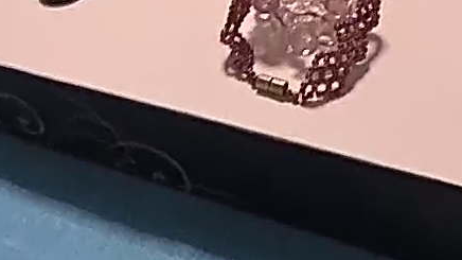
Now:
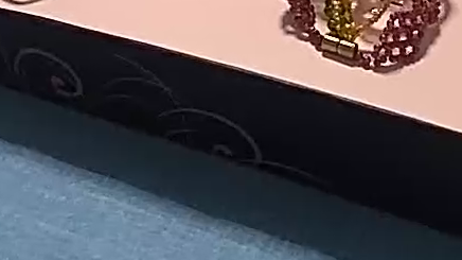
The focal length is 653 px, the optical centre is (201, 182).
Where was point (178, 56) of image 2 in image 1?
[123, 100]
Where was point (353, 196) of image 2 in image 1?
[270, 215]
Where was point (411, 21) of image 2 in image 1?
[336, 60]
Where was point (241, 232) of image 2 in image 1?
[170, 247]
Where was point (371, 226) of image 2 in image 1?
[284, 241]
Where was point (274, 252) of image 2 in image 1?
out of view
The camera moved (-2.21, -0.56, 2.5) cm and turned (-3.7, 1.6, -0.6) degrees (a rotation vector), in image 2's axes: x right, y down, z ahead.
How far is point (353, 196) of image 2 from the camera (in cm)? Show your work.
Same point in image 1: (270, 215)
Lens distortion: small
With the camera's turn undone = (270, 215) rotated by (3.7, -1.6, 0.6) degrees = (251, 173)
Parallax in x = 251 - 353 = -102 px
Pixels from centre = 251 - 201 = 50 px
Depth = (focal length * move right - pixels from centre * move ahead) / parallax = (653 * (-2.21) - 50 * 2.5) / (-102) = (-1443.13 - 125) / (-102) = -1568.13 / (-102) = 15.4 cm
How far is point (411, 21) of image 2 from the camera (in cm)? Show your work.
Same point in image 1: (336, 60)
Lens distortion: too large to triangulate
Depth ~ 18.1 cm
